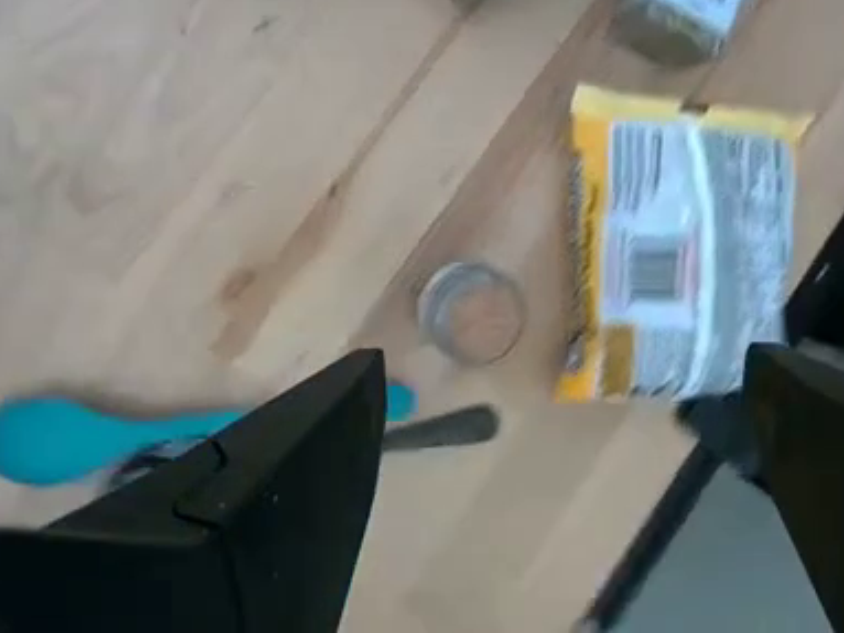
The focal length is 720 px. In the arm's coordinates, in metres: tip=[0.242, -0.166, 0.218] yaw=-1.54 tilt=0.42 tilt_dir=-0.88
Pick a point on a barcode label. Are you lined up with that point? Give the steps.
Barcode label: pixel (633, 159)
Spot straight below the gripper: (353, 241)
Gap right in the image ≈ 0.123 m
Gap up in the image ≈ 0.036 m
Image right, in the arm's axes = (cos(yaw), sin(yaw)) = (cos(-1.54), sin(-1.54)) = (0.031, -1.000)
Image up, in the arm's axes = (-sin(yaw), cos(yaw)) = (1.000, 0.031)
Move = gap right × image right + gap up × image up = 0.123 × (0.031, -1.000) + 0.036 × (1.000, 0.031) = (0.040, -0.122) m
Target = tip + move = (0.242, -0.166) + (0.040, -0.122) = (0.282, -0.288) m
Length of the move = √(0.040² + (-0.122)²) = 0.128 m
Lined up (within 0.02 m)? 0.128 ≥ 0.02, so no
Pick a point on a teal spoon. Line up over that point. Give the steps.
Teal spoon: pixel (51, 442)
Spot straight below the gripper: (353, 241)
Gap right in the image ≈ -0.122 m
Gap up in the image ≈ -0.075 m
Image right, in the arm's axes = (cos(yaw), sin(yaw)) = (cos(-1.54), sin(-1.54)) = (0.031, -1.000)
Image up, in the arm's axes = (-sin(yaw), cos(yaw)) = (1.000, 0.031)
Move = gap right × image right + gap up × image up = -0.122 × (0.031, -1.000) + (-0.075) × (1.000, 0.031) = (-0.079, 0.120) m
Target = tip + move = (0.242, -0.166) + (-0.079, 0.120) = (0.163, -0.046) m
Length of the move = √((-0.079)² + 0.120²) = 0.144 m
Lined up before the move (within 0.02 m)? 0.144 ≥ 0.02, so no
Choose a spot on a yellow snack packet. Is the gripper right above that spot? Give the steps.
Yellow snack packet: pixel (682, 170)
Spot straight below the gripper: (353, 241)
Gap right in the image ≈ 0.145 m
Gap up in the image ≈ 0.031 m
Image right, in the arm's axes = (cos(yaw), sin(yaw)) = (cos(-1.54), sin(-1.54)) = (0.031, -1.000)
Image up, in the arm's axes = (-sin(yaw), cos(yaw)) = (1.000, 0.031)
Move = gap right × image right + gap up × image up = 0.145 × (0.031, -1.000) + 0.031 × (1.000, 0.031) = (0.035, -0.144) m
Target = tip + move = (0.242, -0.166) + (0.035, -0.144) = (0.277, -0.310) m
Length of the move = √(0.035² + (-0.144)²) = 0.148 m
Lined up (within 0.02 m)? 0.148 ≥ 0.02, so no
